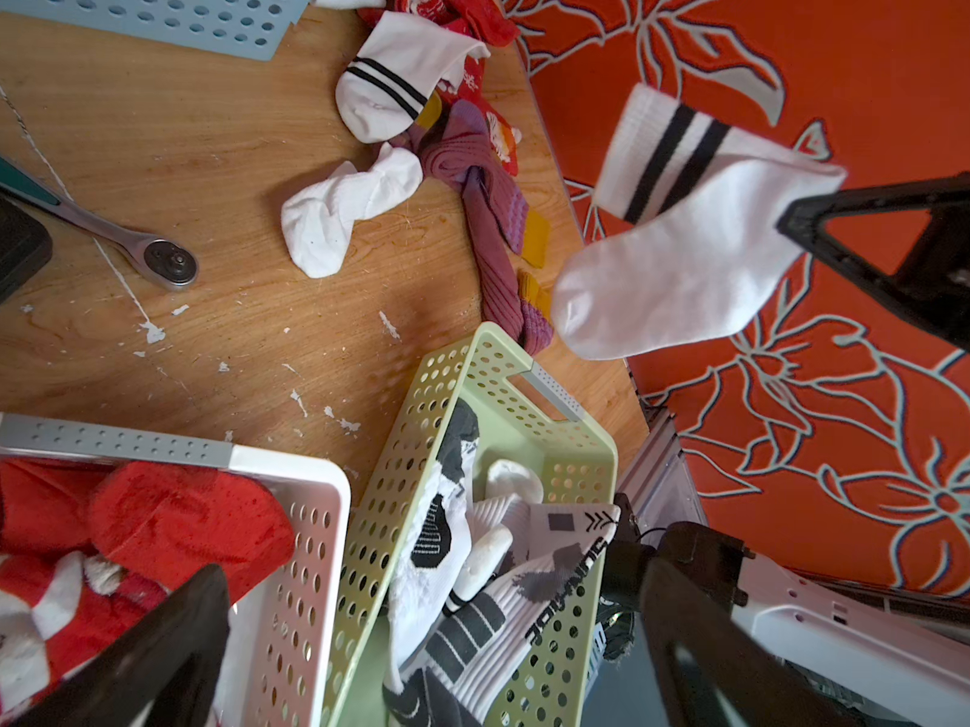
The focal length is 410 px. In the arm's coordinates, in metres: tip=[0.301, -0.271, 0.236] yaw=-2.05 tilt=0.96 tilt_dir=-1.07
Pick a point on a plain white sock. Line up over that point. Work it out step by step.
Plain white sock: at (354, 195)
Spot straight below the gripper: (245, 524)
Offset right in the picture ≈ 0.062 m
Offset up in the picture ≈ 0.226 m
Picture right, in the arm's axes = (cos(yaw), sin(yaw)) = (cos(-2.05), sin(-2.05)) = (-0.461, -0.887)
Picture up, in the arm's axes = (-sin(yaw), cos(yaw)) = (0.887, -0.461)
Move = offset right × picture right + offset up × picture up = 0.062 × (-0.461, -0.887) + 0.226 × (0.887, -0.461) = (0.172, -0.159) m
New position = tip + move = (0.301, -0.271) + (0.172, -0.159) = (0.473, -0.430) m
Distance to move = √(0.172² + (-0.159)²) = 0.234 m
Lined up to begin with (within 0.02 m)? 0.234 ≥ 0.02, so no
